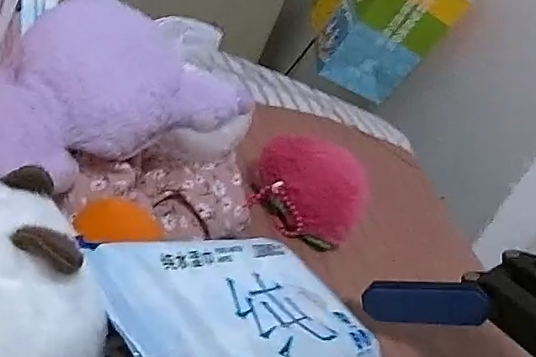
1. How wide is the pink pompom, so I know how far to open the claw in inches? Round it.
2 inches
2. What's nearer the camera in this picture, the purple plush or the pink pompom?
a) the pink pompom b) the purple plush
b
